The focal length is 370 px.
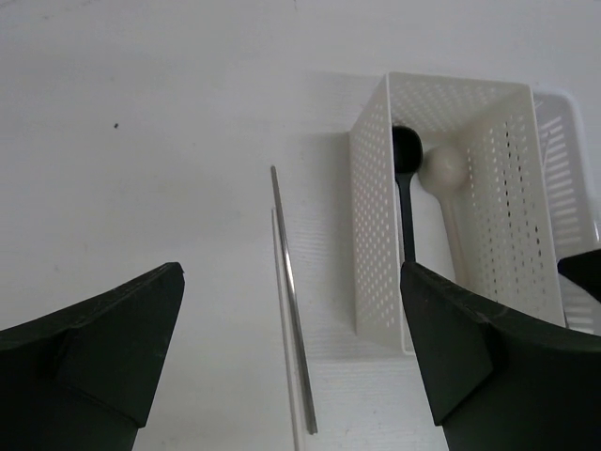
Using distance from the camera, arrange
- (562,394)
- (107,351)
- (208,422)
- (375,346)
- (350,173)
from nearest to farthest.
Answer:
1. (562,394)
2. (107,351)
3. (208,422)
4. (375,346)
5. (350,173)

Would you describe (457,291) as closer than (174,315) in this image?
Yes

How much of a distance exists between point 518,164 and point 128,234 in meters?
0.33

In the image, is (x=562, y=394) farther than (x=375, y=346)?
No

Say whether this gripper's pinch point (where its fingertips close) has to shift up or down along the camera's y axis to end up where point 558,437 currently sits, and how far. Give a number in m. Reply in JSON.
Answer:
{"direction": "down", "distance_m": 0.020}

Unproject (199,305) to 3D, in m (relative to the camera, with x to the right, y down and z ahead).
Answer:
(-0.088, 0.063, 0.310)

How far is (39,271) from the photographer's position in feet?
0.97

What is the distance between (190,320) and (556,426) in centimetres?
28.3

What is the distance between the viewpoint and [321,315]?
32.4 cm

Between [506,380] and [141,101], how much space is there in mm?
357

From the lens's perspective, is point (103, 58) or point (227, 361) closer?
point (227, 361)

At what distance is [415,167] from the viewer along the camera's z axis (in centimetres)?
33.1

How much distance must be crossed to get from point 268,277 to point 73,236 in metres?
0.17

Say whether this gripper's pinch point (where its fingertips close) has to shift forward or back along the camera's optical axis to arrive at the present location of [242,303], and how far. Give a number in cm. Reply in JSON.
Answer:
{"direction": "forward", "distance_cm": 16.6}

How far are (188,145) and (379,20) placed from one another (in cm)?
24.6

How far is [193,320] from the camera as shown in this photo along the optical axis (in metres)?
0.31

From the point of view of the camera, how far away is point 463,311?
92 millimetres

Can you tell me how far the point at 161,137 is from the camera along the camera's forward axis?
0.33 metres

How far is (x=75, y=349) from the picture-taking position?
0.08m

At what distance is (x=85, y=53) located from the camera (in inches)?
13.26

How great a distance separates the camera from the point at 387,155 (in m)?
0.26

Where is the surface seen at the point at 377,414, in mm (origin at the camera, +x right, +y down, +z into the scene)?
(64, 159, 315)

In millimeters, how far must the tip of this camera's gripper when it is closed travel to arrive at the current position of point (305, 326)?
183

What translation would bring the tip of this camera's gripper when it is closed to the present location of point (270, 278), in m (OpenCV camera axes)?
(-0.023, 0.026, 0.174)

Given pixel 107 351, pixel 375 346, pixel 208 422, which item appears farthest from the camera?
pixel 375 346

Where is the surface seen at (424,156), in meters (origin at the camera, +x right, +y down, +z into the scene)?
(0.118, -0.072, 0.356)

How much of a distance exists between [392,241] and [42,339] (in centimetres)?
20.7
